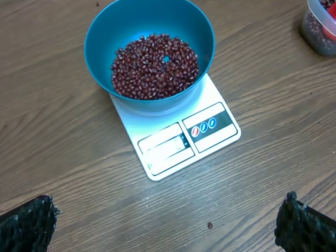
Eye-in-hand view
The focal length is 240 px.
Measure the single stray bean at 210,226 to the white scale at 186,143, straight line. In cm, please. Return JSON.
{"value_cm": 12.0}
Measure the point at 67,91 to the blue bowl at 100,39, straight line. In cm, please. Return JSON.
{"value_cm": 12.0}
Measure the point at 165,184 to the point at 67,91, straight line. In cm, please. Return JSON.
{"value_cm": 22.6}
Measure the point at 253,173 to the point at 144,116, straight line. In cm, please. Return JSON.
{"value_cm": 18.2}
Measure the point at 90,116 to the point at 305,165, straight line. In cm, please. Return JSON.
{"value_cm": 33.9}
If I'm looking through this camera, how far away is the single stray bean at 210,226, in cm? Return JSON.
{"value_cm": 32.3}
